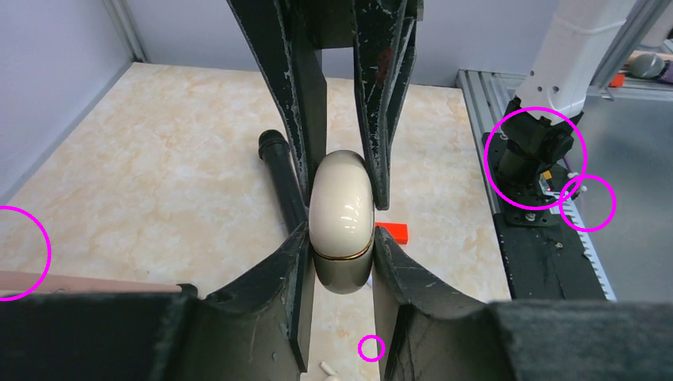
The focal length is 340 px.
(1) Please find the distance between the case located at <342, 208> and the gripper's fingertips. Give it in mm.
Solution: 36 mm
